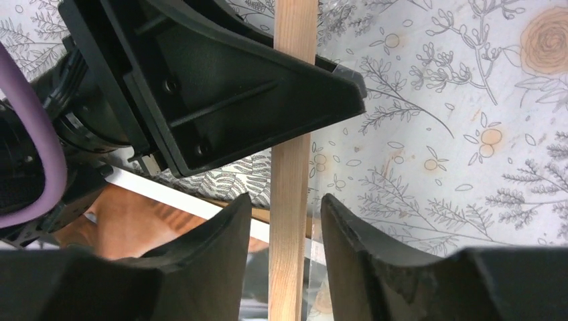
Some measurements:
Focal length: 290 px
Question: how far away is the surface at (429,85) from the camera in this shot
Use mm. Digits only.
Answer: 193

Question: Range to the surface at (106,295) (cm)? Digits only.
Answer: 3.7

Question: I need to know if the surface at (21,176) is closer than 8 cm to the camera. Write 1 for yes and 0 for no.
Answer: 0

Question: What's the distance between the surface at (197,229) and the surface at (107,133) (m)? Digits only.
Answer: 0.097

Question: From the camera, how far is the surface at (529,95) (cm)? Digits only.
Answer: 18.5

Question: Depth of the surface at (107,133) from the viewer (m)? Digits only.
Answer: 0.156

